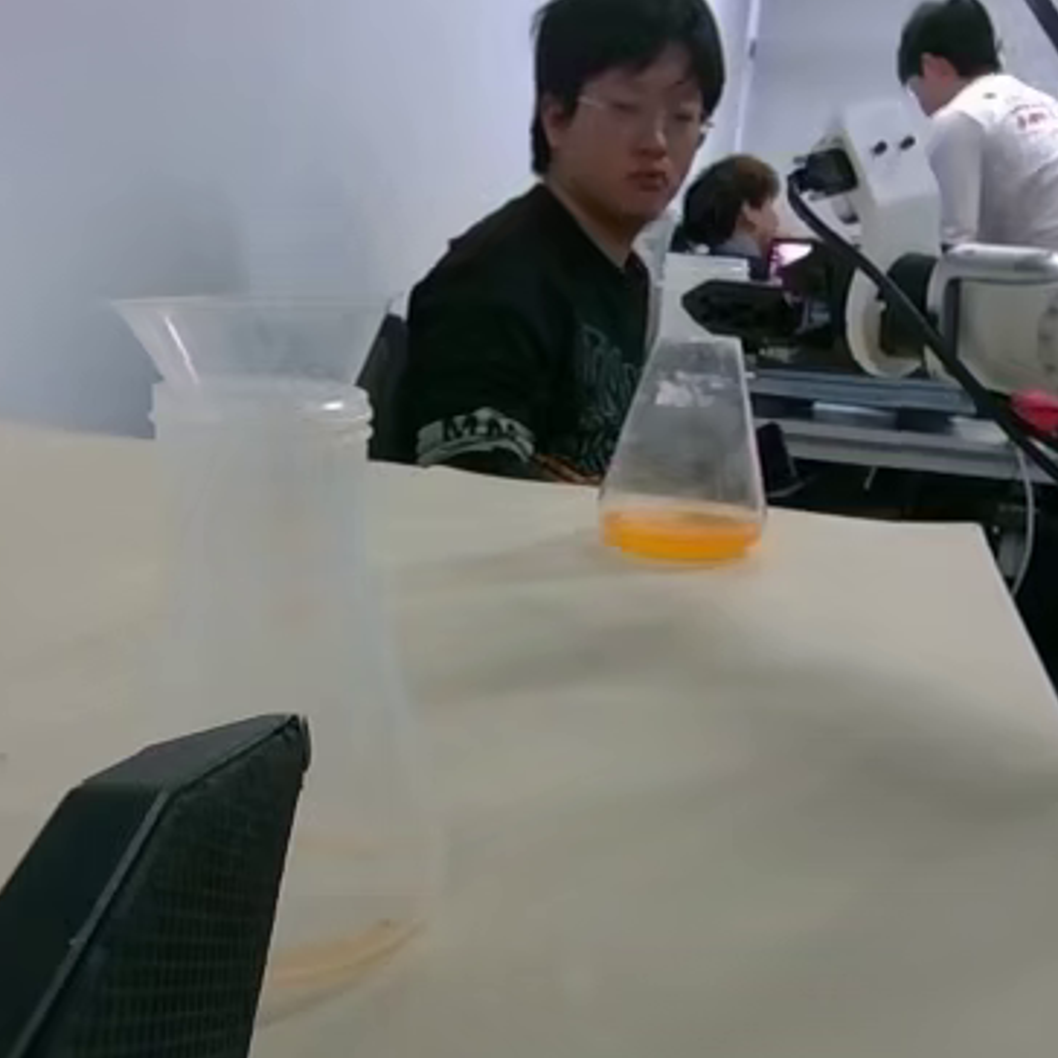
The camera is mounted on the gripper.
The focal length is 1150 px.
(1) Determine the length of the translucent bottle @ x=684, y=489.
A) 16.4 cm B) 11.1 cm C) 7.5 cm D) 24.2 cm
Solution: B)
(2) I'm about to grab the translucent bottle @ x=684, y=489. How wide is it?
A) 5.1 cm B) 7.2 cm
Solution: B)
(3) Calculate the distance from the black shirt @ x=527, y=324 to the translucent bottle @ x=684, y=489.
A) 99.8 cm B) 47.5 cm
Solution: B)
(4) Is the translucent bottle @ x=684, y=489 farther from the camera than the black shirt @ x=527, y=324, or is it the other way around?
A) the translucent bottle B) the black shirt
Solution: B)
